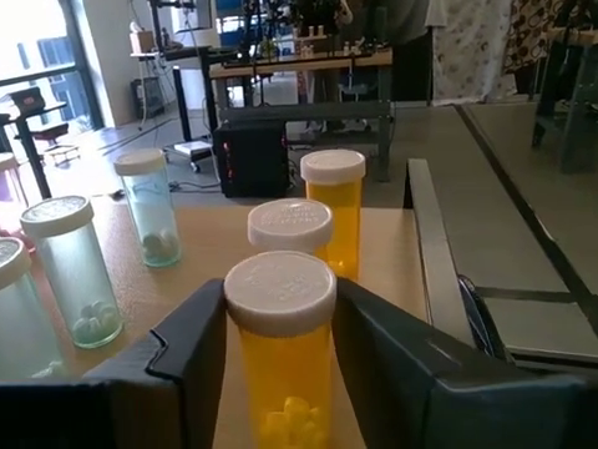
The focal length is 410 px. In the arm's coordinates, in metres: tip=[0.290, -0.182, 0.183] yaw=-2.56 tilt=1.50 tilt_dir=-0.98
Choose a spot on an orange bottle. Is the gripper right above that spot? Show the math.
Orange bottle: at (278, 344)
Spot straight below the gripper: (285, 293)
Gap right in the picture ≈ -0.003 m
Gap up in the picture ≈ -0.022 m
Picture right, in the arm's axes = (cos(yaw), sin(yaw)) = (cos(-2.56), sin(-2.56)) = (-0.836, -0.549)
Picture up, in the arm's axes = (-sin(yaw), cos(yaw)) = (0.549, -0.836)
Move = gap right · picture right + gap up · picture up = -0.003 · (-0.836, -0.549) + (-0.022) · (0.549, -0.836) = (-0.010, 0.020) m
Goal = tip + move = (0.290, -0.182) + (-0.010, 0.020) = (0.280, -0.162) m
Distance to move = √((-0.010)² + 0.020²) = 0.022 m
Lined up (within 0.02 m)? 0.022 ≥ 0.02, so no
